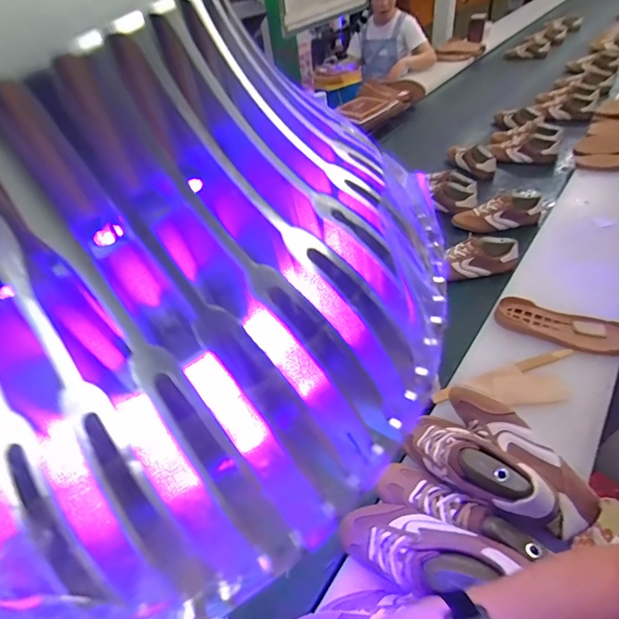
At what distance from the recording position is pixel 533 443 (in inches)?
22.88

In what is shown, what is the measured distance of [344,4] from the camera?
2.968ft

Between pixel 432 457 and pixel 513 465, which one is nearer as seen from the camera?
pixel 513 465

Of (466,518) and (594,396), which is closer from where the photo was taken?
(466,518)

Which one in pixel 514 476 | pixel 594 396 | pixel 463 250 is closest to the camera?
pixel 514 476

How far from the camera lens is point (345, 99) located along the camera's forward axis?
8.418 feet

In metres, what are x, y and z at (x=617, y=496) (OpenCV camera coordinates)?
(0.643, 0.390, 0.832)

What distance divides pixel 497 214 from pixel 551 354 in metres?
0.58

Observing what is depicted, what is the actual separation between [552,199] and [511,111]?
2.166 ft

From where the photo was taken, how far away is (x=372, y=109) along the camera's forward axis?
2110mm

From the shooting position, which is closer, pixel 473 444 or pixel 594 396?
pixel 473 444

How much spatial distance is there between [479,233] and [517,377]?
1.939 feet

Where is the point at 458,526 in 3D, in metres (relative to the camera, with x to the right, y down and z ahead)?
(0.191, 0.276, 0.508)

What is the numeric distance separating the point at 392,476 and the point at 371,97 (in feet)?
6.70

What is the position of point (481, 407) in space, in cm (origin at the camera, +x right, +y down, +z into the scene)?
(27.2, 15.5, 63.1)

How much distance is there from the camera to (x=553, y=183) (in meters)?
1.40

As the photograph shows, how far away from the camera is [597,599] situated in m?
0.33

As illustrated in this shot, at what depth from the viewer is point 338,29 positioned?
228.7 centimetres

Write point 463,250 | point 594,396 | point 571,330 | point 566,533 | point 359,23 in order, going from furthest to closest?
1. point 359,23
2. point 463,250
3. point 571,330
4. point 594,396
5. point 566,533

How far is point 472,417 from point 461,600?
34.5 centimetres

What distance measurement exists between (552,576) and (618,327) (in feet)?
2.00

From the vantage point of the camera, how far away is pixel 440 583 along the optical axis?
0.42 metres

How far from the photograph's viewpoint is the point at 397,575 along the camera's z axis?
474 mm
